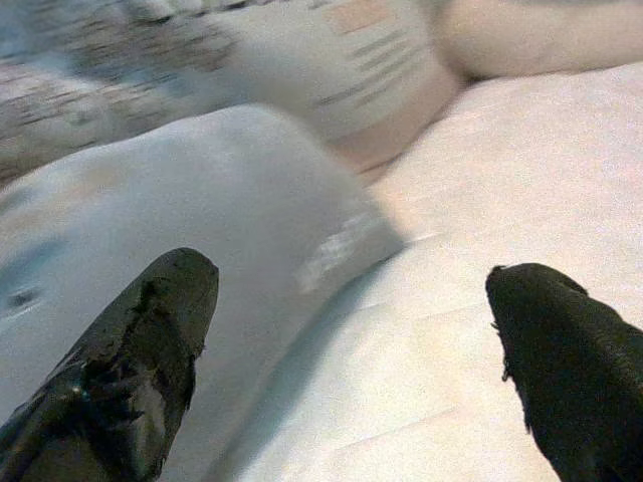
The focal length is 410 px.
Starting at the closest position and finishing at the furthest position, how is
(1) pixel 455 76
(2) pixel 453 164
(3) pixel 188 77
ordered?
1. (3) pixel 188 77
2. (2) pixel 453 164
3. (1) pixel 455 76

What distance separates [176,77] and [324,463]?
337 mm

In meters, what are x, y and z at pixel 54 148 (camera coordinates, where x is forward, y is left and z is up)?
(0.294, 0.192, 0.065)

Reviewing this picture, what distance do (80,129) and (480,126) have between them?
62.9 centimetres

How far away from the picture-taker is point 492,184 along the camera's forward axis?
0.53 m

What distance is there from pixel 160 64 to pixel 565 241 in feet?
1.35

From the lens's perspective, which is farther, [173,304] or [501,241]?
[501,241]

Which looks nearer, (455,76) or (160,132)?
(160,132)

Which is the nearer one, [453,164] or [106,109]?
[106,109]

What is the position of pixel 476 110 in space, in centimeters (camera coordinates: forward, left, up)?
(79.2, -30.1, 24.8)

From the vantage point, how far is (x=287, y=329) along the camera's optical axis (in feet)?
0.97

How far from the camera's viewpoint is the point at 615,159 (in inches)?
20.13

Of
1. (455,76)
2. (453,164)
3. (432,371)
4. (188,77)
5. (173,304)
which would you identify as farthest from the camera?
(455,76)

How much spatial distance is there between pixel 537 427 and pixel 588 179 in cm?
49.9

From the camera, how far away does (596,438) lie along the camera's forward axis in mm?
64

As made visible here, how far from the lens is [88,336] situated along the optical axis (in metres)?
0.07

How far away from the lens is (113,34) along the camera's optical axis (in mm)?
338

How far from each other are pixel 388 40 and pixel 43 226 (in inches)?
23.79

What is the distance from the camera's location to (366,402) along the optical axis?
29.3 cm

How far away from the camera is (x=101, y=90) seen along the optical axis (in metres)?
0.32

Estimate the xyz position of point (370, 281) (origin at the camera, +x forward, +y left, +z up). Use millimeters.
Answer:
(411, -49, -43)

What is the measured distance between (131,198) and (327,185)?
0.16 metres

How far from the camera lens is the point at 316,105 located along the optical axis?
50.1 centimetres
